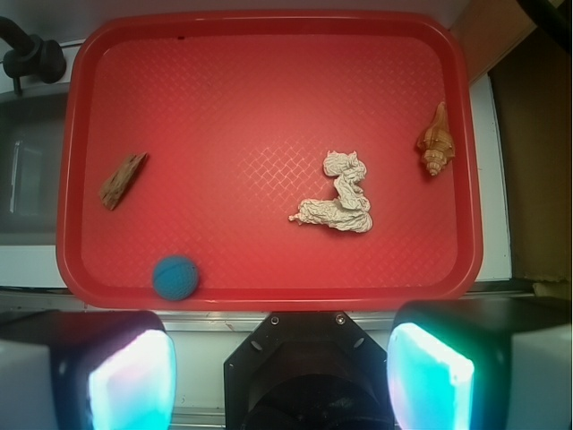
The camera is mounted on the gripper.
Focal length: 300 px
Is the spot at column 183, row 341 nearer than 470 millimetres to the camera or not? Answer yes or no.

Yes.

